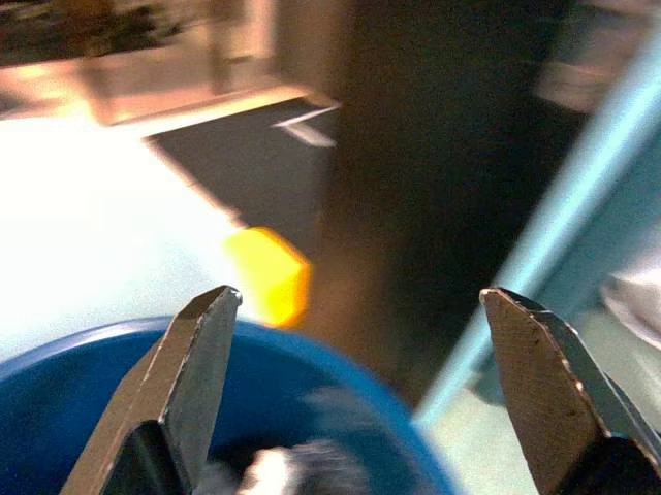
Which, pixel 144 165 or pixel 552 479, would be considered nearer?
pixel 552 479

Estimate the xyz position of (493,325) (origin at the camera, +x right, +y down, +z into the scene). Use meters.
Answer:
(0.040, 0.020, 0.106)

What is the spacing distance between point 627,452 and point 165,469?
0.241ft

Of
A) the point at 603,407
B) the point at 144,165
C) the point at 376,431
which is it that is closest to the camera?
the point at 603,407

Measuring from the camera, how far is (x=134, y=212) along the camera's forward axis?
34.4cm

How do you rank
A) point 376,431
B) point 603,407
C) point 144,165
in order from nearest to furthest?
1. point 603,407
2. point 376,431
3. point 144,165

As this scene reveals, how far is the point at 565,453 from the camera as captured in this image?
0.237ft

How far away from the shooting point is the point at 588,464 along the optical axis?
0.07m

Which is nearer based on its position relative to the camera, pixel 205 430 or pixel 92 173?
pixel 205 430

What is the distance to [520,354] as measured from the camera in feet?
0.30

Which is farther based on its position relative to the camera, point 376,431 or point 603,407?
point 376,431

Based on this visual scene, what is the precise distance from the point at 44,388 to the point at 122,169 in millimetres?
170

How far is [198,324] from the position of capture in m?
0.08

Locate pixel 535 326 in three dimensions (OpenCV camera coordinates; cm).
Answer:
(4.1, 1.6, 8.5)

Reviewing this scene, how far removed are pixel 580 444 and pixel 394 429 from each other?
188 millimetres

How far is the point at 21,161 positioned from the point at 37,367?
0.472 ft

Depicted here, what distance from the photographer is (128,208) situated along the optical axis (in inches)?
13.42

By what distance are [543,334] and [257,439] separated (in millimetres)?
278

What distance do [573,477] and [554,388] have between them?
0.047 feet

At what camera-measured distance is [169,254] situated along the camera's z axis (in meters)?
0.36

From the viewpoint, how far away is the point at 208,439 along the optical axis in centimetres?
8.4

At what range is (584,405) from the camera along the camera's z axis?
2.71 inches

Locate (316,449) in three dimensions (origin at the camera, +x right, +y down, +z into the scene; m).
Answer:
(-0.013, 0.139, 0.287)
